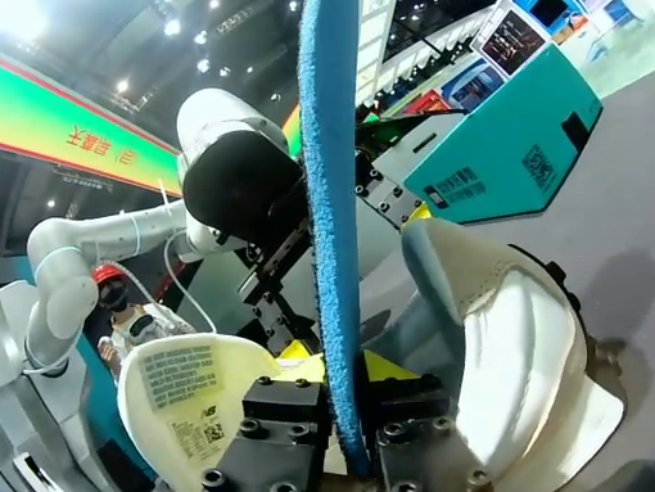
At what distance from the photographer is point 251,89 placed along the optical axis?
18.754 ft

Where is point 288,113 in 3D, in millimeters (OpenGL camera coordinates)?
(-1076, 3492, -6571)

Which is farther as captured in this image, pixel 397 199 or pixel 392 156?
pixel 392 156

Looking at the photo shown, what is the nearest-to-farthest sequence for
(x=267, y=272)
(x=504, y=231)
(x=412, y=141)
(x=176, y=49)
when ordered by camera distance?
(x=267, y=272) → (x=504, y=231) → (x=412, y=141) → (x=176, y=49)

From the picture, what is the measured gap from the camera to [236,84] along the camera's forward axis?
539.2 centimetres

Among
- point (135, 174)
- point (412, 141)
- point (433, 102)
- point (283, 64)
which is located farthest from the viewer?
point (433, 102)

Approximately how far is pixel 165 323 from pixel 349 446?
51.61 inches

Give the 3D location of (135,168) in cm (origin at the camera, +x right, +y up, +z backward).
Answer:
(-442.4, 178.4, -494.0)

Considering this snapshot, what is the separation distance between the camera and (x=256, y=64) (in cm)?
529.0

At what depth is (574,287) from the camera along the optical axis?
0.420 ft

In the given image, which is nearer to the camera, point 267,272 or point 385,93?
point 267,272

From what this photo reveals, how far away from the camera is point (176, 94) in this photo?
4693 millimetres

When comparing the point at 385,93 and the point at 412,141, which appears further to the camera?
the point at 385,93

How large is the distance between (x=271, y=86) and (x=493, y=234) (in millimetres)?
7125

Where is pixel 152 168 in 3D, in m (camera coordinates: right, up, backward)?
(-4.098, 1.806, -5.218)

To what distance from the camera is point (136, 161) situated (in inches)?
191.66

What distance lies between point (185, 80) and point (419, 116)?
5.15 meters

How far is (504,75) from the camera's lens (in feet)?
16.34

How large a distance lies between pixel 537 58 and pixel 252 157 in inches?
16.42

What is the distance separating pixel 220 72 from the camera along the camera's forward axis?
4946mm

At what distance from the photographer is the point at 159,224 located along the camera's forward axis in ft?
1.83

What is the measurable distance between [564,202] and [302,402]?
0.31m

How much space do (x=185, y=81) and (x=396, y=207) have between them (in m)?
6.58
